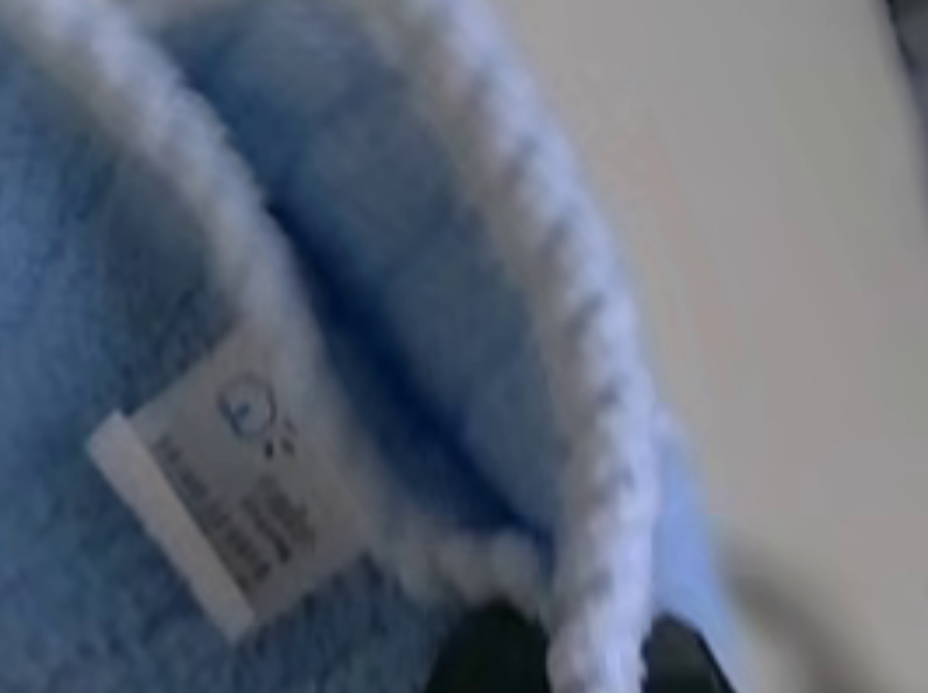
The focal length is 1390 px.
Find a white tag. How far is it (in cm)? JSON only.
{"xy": [211, 460], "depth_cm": 12.8}
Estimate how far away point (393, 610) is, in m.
0.124
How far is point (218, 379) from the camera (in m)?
0.125
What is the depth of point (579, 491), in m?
0.102
